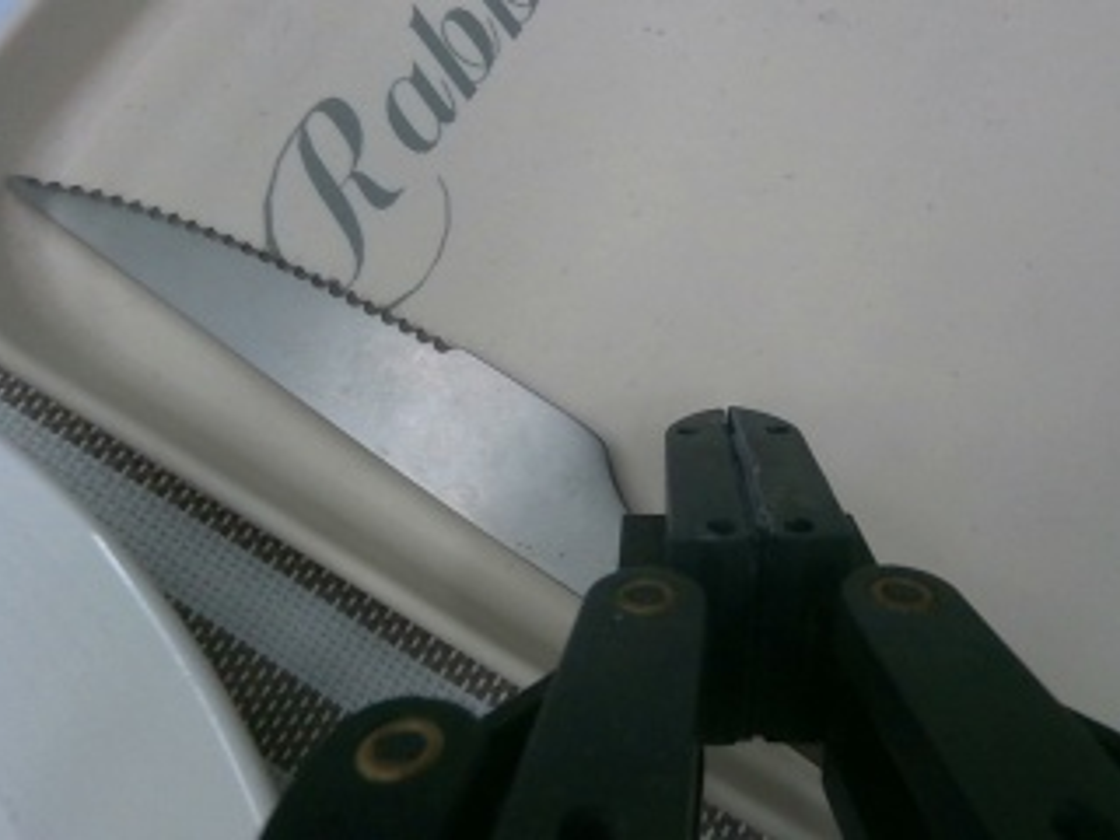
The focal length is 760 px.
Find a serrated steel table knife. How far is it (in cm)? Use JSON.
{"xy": [449, 421], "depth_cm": 11.3}
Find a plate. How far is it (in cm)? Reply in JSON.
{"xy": [85, 740], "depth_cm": 7.9}
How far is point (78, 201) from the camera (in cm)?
11.5
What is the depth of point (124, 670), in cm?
7.7
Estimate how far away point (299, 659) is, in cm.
10.7
